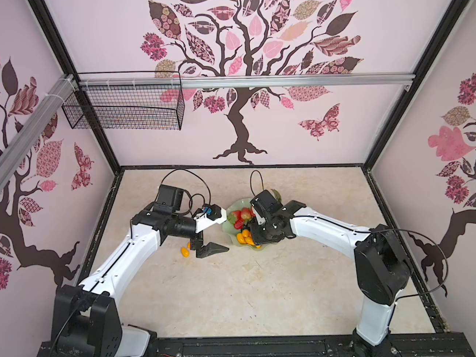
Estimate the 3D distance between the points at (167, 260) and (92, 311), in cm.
53.8
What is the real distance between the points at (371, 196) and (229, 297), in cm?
73.0
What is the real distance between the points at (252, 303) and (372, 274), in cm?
46.2
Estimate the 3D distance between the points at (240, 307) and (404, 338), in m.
0.497
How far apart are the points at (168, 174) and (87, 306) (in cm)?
32.8
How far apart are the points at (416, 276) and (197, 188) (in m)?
0.906
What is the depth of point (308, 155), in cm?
123.6
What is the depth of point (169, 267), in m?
0.928
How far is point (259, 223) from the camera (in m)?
0.836
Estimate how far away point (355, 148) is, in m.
1.237
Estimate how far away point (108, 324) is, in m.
0.424
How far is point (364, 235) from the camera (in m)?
0.519
